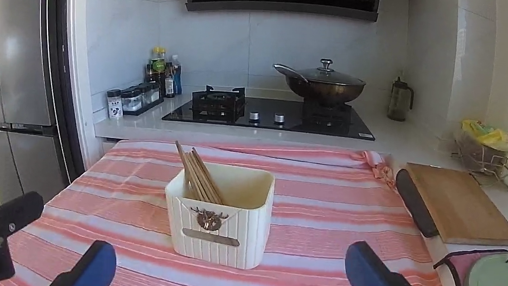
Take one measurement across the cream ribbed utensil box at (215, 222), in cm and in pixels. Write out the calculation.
Actual span: about 17.6 cm
Edges: (210, 261), (223, 165)
Span in the image = sqrt((223 - 210)^2 + (261 - 165)^2) = 97 px
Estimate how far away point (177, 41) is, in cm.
134.6
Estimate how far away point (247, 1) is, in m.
1.109
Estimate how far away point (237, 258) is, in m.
0.431
